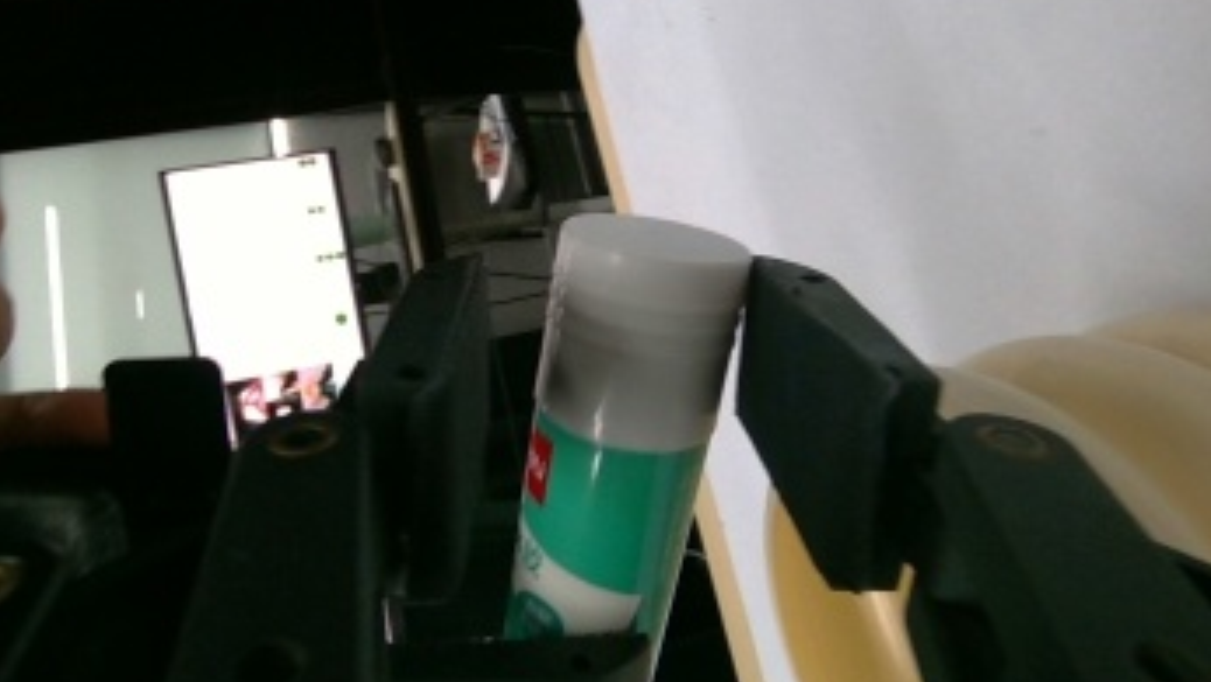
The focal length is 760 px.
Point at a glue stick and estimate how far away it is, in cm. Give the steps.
Location: (645, 271)
Edge pixels: (534, 421), (703, 447)
Apparent span = sqrt((703 - 534)^2 + (447 - 421)^2) = 171 px
Real span: about 2.3 cm
Depth = focal length * real span / apparent span = 760 * 2.3 / 171 = 10.2 cm
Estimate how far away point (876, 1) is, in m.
0.247
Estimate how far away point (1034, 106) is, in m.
0.197
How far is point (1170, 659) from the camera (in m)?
0.050
